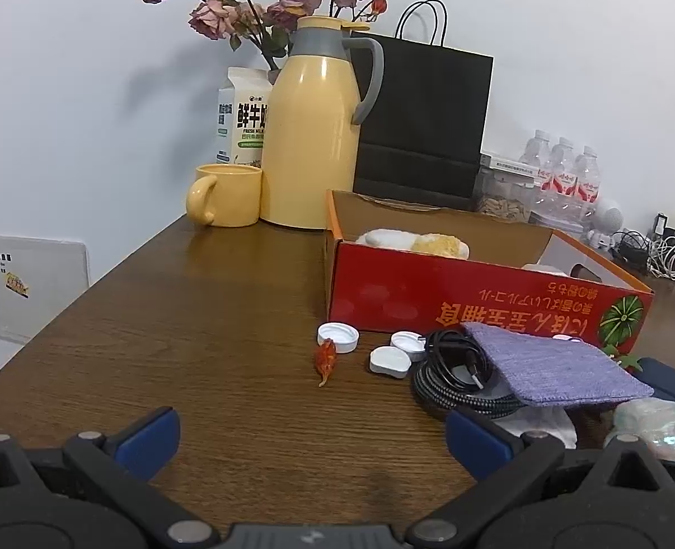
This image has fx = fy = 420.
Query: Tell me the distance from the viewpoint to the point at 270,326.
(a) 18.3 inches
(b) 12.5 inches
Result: (b) 12.5 inches
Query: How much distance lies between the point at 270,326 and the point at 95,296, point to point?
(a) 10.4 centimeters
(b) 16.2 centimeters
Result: (b) 16.2 centimeters
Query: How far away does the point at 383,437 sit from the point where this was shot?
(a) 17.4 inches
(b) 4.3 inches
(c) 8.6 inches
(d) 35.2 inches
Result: (c) 8.6 inches
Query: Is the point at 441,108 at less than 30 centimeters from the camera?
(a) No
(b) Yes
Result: (a) No
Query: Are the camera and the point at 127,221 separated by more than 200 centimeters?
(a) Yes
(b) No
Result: (b) No
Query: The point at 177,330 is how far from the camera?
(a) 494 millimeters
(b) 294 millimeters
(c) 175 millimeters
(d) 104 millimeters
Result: (b) 294 millimeters
